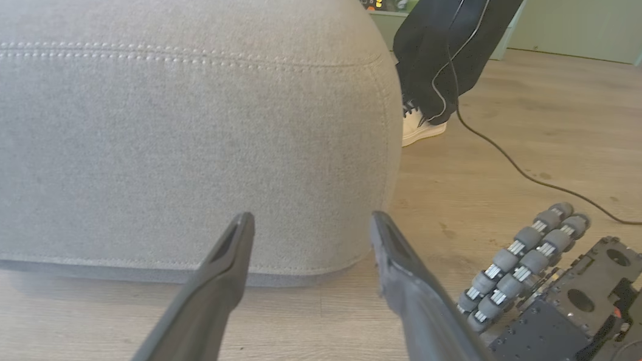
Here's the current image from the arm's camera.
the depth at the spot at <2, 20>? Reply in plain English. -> That's 8.8 inches.
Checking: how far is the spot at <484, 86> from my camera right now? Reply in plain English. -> It's about 49.1 inches away.
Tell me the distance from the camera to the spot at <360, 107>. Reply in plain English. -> Close to 9.6 inches.
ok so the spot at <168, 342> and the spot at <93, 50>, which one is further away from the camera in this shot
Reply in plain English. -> The spot at <93, 50> sits farther back.
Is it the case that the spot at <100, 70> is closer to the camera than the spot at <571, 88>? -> Yes
